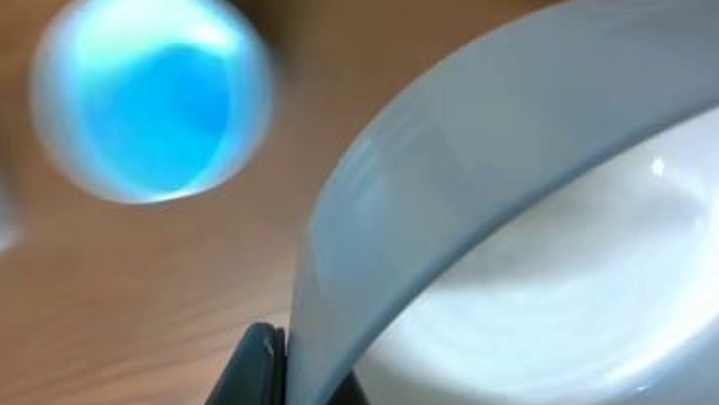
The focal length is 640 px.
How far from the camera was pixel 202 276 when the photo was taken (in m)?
0.325

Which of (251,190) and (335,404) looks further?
(251,190)

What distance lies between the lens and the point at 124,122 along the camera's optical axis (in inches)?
9.28

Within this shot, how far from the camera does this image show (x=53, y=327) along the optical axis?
0.340 m

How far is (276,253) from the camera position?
0.319 metres

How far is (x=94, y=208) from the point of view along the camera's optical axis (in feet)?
1.062

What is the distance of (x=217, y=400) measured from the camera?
75mm

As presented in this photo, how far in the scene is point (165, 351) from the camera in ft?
1.102

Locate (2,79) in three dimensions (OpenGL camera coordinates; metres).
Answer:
(-0.191, 0.065, -0.314)

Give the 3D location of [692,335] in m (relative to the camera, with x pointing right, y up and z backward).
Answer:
(0.070, -0.027, -0.146)

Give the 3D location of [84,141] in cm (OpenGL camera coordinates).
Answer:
(-10.3, 2.2, -22.6)

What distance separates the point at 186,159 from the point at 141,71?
1.54 inches

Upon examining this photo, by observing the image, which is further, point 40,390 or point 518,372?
point 40,390

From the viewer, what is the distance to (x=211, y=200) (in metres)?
0.317

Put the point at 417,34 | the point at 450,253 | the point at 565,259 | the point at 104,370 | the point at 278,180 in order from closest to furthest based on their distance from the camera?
1. the point at 450,253
2. the point at 565,259
3. the point at 417,34
4. the point at 278,180
5. the point at 104,370

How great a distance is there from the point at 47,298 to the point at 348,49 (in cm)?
21.2

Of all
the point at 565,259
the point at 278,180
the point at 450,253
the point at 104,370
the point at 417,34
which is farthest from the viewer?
the point at 104,370

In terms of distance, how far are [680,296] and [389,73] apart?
0.179 m

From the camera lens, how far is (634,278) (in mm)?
142

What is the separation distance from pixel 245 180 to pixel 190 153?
7.0 cm

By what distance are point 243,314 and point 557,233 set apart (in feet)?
0.727
